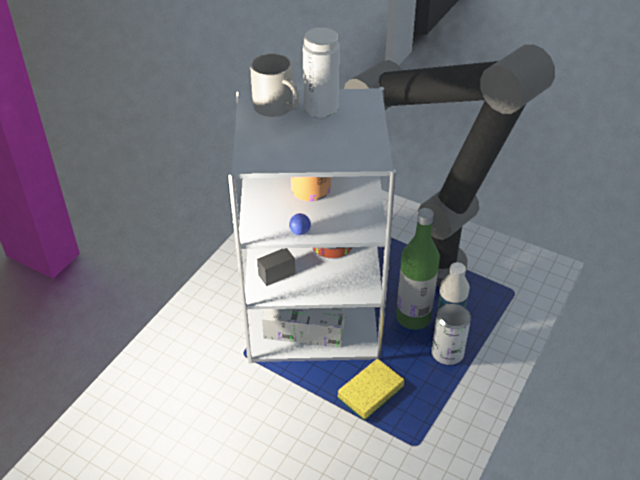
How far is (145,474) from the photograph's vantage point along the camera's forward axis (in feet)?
4.992

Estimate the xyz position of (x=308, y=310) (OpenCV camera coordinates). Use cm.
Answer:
(-2.4, 14.6, 170.9)

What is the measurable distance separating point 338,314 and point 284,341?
0.430ft

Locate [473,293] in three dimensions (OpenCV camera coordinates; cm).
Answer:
(34.2, 11.9, 184.1)

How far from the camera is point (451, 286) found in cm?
166.5

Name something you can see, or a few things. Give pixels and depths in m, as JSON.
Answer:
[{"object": "mug", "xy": [273, 87], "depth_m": 1.428}, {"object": "sponge", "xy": [370, 389], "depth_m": 1.624}]

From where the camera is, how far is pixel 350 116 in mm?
1471

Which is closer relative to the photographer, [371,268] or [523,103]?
[523,103]

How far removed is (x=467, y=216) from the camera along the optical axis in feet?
5.734

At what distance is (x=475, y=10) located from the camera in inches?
177.76

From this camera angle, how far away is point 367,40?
4.292 metres

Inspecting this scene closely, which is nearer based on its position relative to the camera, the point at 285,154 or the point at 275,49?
the point at 285,154

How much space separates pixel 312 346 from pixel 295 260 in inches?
7.49

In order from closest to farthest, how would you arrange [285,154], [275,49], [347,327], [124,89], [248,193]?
[285,154] < [248,193] < [347,327] < [124,89] < [275,49]

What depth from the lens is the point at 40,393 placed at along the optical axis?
8.883 feet

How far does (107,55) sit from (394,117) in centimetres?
152.0

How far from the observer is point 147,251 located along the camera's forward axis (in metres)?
3.180

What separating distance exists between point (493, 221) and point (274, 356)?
5.923 feet
